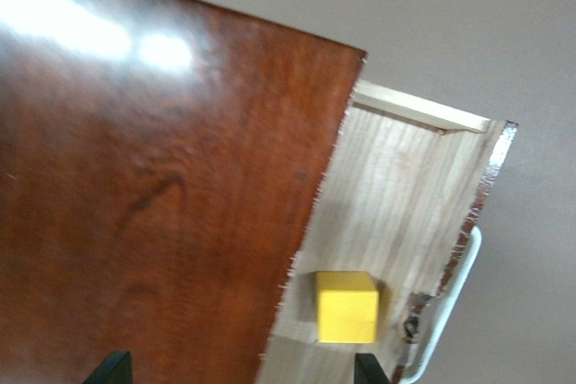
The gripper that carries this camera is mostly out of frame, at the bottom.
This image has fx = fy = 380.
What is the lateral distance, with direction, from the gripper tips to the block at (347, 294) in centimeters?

7.8 cm right.

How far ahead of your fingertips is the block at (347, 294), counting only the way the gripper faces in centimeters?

~15.8 cm.

